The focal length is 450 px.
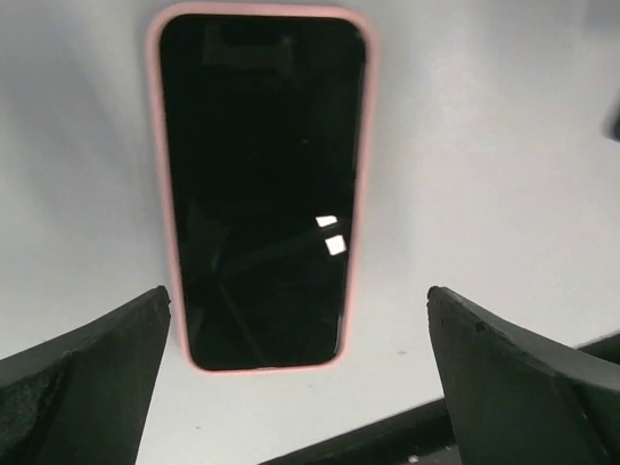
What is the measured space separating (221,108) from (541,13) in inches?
4.76

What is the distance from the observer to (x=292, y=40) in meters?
0.14

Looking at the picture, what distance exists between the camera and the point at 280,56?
0.480ft

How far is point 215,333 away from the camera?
190 millimetres

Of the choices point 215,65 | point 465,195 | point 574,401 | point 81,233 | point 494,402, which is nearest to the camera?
point 574,401

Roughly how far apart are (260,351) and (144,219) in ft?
0.25

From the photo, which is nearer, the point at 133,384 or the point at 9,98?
the point at 133,384

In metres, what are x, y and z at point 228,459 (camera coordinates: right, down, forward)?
(-0.045, 0.126, 0.241)

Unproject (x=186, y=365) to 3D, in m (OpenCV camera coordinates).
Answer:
(-0.059, 0.063, 0.207)

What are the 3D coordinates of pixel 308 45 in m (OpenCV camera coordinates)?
(-0.001, -0.061, 0.146)

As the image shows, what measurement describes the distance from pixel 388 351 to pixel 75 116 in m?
0.17

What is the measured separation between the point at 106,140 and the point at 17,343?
0.10 m

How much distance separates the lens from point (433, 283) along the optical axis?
0.689 ft

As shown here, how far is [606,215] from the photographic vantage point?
209 millimetres

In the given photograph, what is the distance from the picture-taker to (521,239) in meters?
0.21

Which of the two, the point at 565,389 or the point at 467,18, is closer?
the point at 565,389

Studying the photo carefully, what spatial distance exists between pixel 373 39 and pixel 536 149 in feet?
0.28

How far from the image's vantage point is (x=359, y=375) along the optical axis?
0.23 meters

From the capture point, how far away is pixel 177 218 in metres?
0.17

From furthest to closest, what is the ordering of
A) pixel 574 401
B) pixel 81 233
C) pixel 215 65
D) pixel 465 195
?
1. pixel 465 195
2. pixel 81 233
3. pixel 215 65
4. pixel 574 401

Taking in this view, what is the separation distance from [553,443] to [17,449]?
3.51 inches

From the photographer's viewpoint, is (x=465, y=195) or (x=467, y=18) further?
(x=465, y=195)

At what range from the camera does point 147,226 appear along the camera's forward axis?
0.17m
